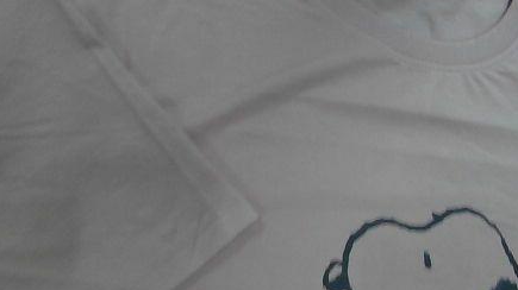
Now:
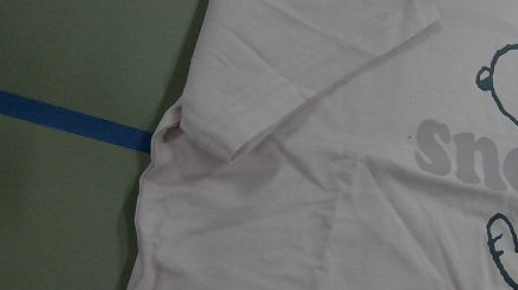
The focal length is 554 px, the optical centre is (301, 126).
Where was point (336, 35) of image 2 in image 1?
[102, 278]
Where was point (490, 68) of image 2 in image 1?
[342, 261]
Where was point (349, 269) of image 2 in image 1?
out of view
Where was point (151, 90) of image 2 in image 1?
out of view
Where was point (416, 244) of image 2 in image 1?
out of view
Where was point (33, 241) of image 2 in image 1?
out of view
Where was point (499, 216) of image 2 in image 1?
out of view
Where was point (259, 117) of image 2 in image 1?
out of view
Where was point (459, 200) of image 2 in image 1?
out of view
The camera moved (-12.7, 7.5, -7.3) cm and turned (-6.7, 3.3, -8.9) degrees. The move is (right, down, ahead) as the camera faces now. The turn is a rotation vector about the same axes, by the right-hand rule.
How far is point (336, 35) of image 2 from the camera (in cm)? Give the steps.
Match in image 1: (102, 278)
Lens distortion: small
With the camera's turn undone = (102, 278) rotated by (6.7, -3.3, 8.9) degrees = (54, 178)
Disparity in x = 54 - 336 = -282 px
Pixels from centre = 54 - 301 = -247 px
Depth = (focal length · move right - pixels from centre · move ahead) / disparity = (554 · (-12.7) - (-247) · (-7.3)) / (-282) = (-7035.8 - 1803.1) / (-282) = -8838.9 / (-282) = 31.3 cm
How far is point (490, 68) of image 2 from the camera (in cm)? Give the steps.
Match in image 1: (342, 261)
Lens distortion: small
With the camera's turn undone = (342, 261) rotated by (6.7, -3.3, 8.9) degrees = (294, 196)
Disparity in x = 294 - 490 = -196 px
Pixels from centre = 294 - 301 = -7 px
Depth = (focal length · move right - pixels from centre · move ahead) / disparity = (554 · (-12.7) - (-7) · (-7.3)) / (-196) = (-7035.8 - 51.1) / (-196) = -7086.9 / (-196) = 36.2 cm
